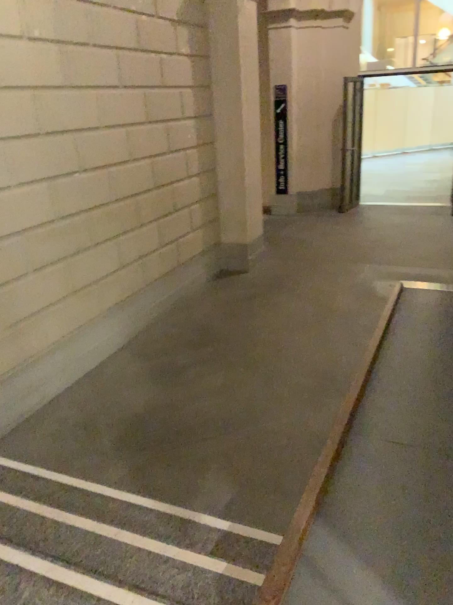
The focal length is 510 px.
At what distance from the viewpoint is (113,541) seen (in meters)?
2.06

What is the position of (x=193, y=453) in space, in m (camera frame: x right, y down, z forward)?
(-0.20, 0.89, 2.94)

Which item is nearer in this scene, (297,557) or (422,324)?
(297,557)

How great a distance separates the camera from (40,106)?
10.6ft

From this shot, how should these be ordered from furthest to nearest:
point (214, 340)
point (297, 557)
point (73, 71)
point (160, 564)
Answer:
point (214, 340)
point (73, 71)
point (160, 564)
point (297, 557)

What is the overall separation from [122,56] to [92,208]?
49.1 inches

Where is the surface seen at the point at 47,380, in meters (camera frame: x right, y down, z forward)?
(-1.26, 0.56, 3.54)

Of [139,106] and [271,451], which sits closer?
[271,451]

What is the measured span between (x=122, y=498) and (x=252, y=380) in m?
1.45

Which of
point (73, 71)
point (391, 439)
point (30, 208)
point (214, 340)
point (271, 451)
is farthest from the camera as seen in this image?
point (214, 340)

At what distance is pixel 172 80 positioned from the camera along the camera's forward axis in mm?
4758

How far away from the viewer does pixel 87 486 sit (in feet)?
8.46

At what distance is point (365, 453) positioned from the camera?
2.38 m

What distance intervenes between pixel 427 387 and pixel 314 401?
0.74m

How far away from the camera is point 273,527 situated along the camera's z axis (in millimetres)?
2371

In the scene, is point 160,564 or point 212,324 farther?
point 212,324

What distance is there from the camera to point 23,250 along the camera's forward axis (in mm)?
3209

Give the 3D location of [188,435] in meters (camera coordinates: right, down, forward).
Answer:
(-0.24, 0.83, 3.12)

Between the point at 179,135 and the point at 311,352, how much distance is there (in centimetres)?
252

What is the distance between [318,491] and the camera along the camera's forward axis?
2080 millimetres

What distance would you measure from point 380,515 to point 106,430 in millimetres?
1837

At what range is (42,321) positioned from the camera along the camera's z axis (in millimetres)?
3467

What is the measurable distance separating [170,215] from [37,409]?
7.60 feet
